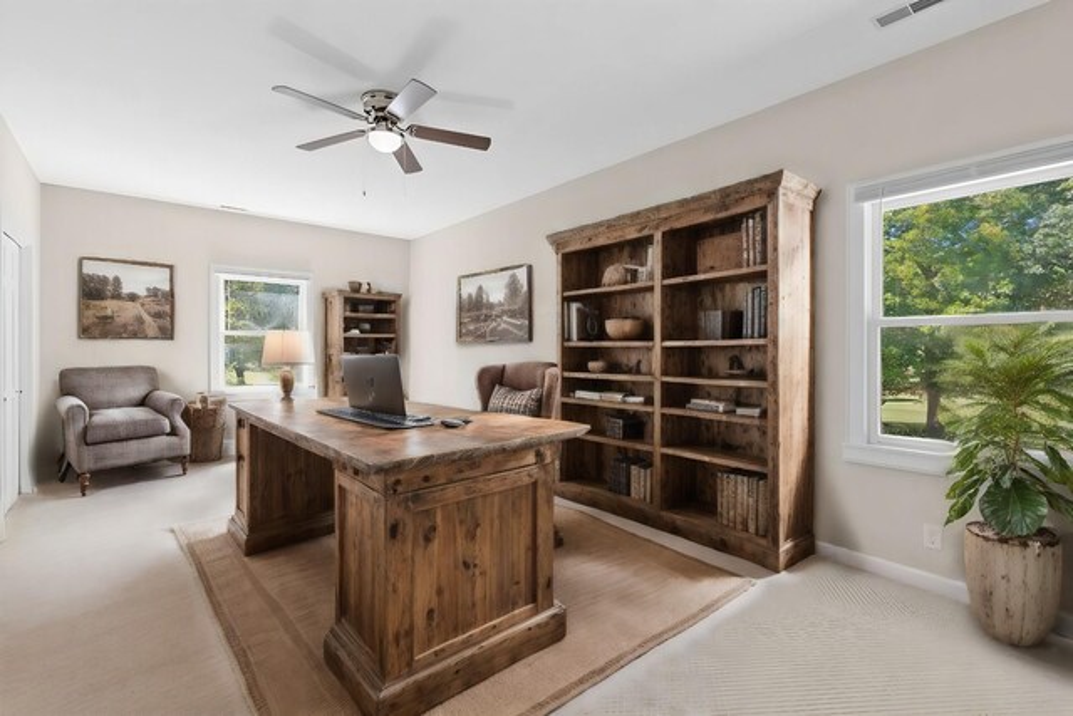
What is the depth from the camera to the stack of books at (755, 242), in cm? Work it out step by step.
Edges: (754, 212), (754, 266)
Actual size parallel to the image plane ≈ 29.9 cm
Size in pixels = 266 − 212 = 54 px
Focal length ≈ 510 px
Distance = focal length × actual size ÷ size in pixels = 510 × 29.9 ÷ 54 = 282.4 cm
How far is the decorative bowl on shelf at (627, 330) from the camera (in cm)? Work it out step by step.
Edges: (604, 328), (644, 328)
Actual size parallel to the image plane ≈ 27.8 cm
Size in pixels = 644 − 604 = 40 px
Distance = focal length × actual size ÷ size in pixels = 510 × 27.8 ÷ 40 = 354.4 cm
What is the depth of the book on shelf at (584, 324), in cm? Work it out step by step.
Edges: (580, 301), (580, 341)
Actual size parallel to the image plane ≈ 30.4 cm
Size in pixels = 341 − 301 = 40 px
Distance = focal length × actual size ÷ size in pixels = 510 × 30.4 ÷ 40 = 387.6 cm
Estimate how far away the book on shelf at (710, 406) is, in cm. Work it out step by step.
Edges: (686, 403), (736, 409)
Actual size parallel to the image plane ≈ 29.5 cm
Size in pixels = √((736 − 686)² + (409 − 403)²) = 50 px
Distance = focal length × actual size ÷ size in pixels = 510 × 29.5 ÷ 50 = 300.9 cm
